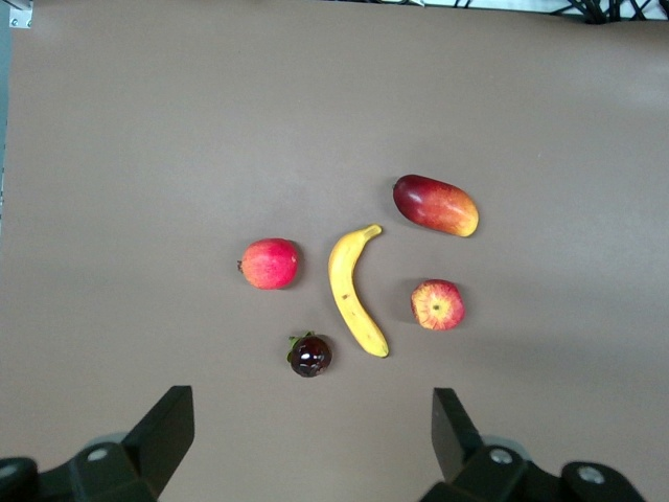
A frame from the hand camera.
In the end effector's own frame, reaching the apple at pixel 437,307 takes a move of 13.9 centimeters right, 3.8 centimeters down and 36.2 centimeters forward.
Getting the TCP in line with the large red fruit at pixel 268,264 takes 8.5 centimeters left and 1.6 centimeters up.
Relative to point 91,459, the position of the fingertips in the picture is higher.
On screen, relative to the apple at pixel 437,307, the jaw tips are lower.
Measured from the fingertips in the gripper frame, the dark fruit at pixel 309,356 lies 3.0 centimeters left, 11.5 centimeters down and 40.0 centimeters forward.
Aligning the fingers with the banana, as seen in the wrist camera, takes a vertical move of 2.7 centimeters up.
